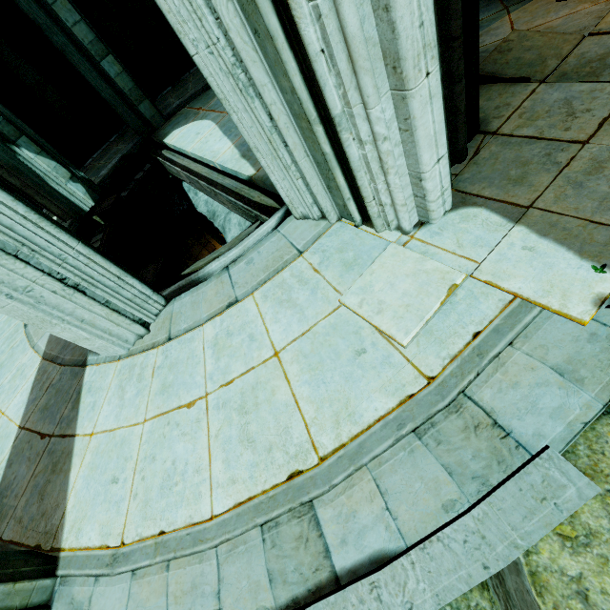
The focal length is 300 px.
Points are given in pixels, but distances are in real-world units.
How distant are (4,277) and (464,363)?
13.9 ft

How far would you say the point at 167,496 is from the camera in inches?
107

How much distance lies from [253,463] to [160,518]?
99cm

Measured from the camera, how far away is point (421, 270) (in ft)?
8.75

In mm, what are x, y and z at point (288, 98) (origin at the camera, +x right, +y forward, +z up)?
(-137, 2498, 1690)

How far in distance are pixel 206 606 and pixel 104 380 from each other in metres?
2.93

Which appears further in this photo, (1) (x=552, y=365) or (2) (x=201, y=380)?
(2) (x=201, y=380)

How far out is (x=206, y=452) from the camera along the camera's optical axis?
2.78 m

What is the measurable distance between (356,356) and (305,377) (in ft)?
1.64

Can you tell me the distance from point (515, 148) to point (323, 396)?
300 cm

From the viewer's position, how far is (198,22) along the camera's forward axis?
2.25 meters

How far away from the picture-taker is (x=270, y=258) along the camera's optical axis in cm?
378

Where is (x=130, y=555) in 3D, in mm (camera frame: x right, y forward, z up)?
(-1485, 2590, -2124)

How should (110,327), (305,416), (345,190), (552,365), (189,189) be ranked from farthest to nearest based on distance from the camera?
(189,189)
(110,327)
(345,190)
(305,416)
(552,365)

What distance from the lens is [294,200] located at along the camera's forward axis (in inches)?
142

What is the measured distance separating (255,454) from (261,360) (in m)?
0.84

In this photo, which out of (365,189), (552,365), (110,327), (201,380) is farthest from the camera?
(110,327)

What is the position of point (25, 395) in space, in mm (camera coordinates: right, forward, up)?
(-4342, 4734, -1398)

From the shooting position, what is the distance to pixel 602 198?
233cm

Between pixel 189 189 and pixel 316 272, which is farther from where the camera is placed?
pixel 189 189

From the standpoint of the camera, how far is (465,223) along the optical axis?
2.80 metres

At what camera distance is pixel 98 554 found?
107 inches

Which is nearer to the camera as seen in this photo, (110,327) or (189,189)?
(110,327)
